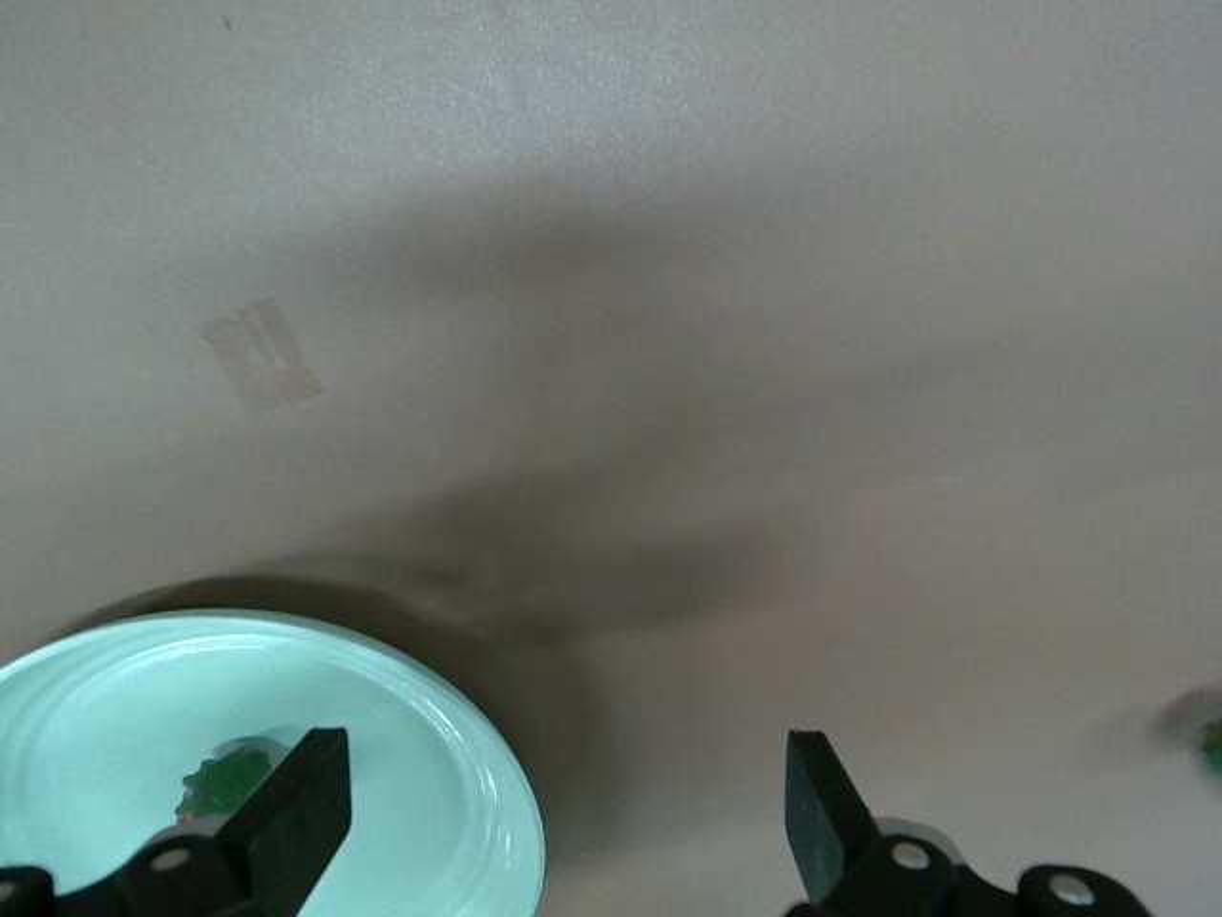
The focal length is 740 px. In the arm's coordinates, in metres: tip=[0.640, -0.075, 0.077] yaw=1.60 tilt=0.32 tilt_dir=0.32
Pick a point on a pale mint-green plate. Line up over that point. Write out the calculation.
Pale mint-green plate: pixel (117, 707)
Where the gripper would land: (560, 559)
Offset right in the image ≈ -0.147 m
Offset up in the image ≈ -0.042 m
Image right, in the arm's axes = (cos(yaw), sin(yaw)) = (cos(1.60), sin(1.60)) = (-0.029, 1.000)
Image up, in the arm's axes = (-sin(yaw), cos(yaw)) = (-1.000, -0.029)
Move = offset right × image right + offset up × image up = -0.147 × (-0.029, 1.000) + (-0.042) × (-1.000, -0.029) = (0.046, -0.146) m
Target = tip + move = (0.640, -0.075) + (0.046, -0.146) = (0.686, -0.221) m
Distance to move = √(0.046² + (-0.146)²) = 0.153 m
Lined up to begin with (within 0.02 m)? 0.153 ≥ 0.02, so no
